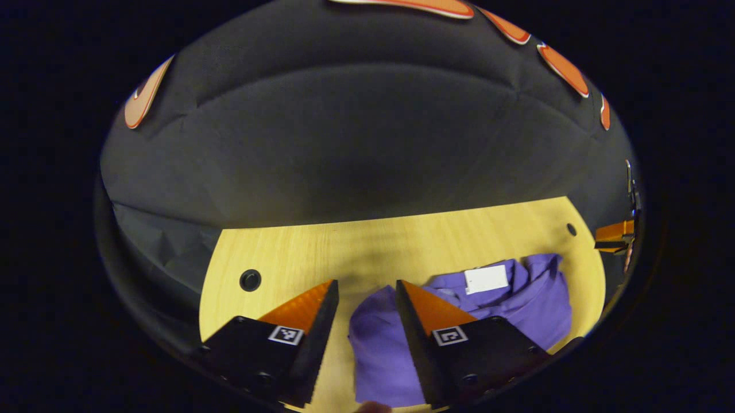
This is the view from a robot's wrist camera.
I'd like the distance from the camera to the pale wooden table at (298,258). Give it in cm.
34.3

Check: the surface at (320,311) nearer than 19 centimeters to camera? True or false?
true

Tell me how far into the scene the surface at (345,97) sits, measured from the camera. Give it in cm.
14.5

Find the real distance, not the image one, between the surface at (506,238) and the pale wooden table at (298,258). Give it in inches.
17.9

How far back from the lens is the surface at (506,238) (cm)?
32.4

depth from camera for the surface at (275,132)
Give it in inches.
6.8

